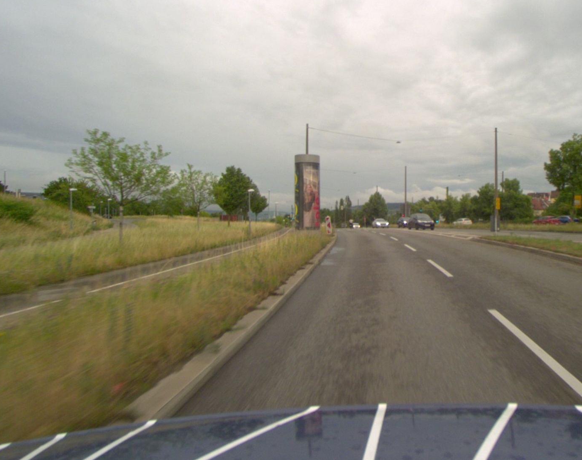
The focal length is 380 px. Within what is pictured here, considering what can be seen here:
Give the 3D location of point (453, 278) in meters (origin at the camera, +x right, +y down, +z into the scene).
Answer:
(3.74, 1.14, 8.29)

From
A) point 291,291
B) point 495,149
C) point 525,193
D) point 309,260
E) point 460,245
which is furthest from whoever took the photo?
point 525,193

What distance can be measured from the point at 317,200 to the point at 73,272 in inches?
480

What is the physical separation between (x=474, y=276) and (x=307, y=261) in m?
4.72

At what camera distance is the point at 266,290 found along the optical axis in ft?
22.8

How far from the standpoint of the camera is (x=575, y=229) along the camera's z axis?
89.6ft

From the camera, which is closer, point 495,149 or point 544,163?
point 544,163

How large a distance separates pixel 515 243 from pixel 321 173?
475 inches

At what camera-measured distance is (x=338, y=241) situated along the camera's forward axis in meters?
20.8

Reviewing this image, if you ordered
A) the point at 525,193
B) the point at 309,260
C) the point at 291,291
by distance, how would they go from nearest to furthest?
the point at 291,291
the point at 309,260
the point at 525,193

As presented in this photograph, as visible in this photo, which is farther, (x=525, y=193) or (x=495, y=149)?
(x=525, y=193)

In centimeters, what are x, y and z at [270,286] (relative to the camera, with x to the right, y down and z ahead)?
(-27, 97, 694)

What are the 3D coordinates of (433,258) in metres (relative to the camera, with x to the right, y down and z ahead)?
(4.71, 0.94, 11.95)

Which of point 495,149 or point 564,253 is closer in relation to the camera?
point 564,253

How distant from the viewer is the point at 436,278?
27.7 feet

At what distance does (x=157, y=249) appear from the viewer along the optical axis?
1799 centimetres

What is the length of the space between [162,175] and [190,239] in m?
4.61

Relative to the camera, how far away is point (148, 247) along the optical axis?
18.1 metres

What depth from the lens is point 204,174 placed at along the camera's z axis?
109ft

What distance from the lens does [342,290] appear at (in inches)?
322

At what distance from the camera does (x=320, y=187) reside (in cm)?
2249

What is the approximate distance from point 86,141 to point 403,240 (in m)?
15.3

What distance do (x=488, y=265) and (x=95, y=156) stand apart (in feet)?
56.5
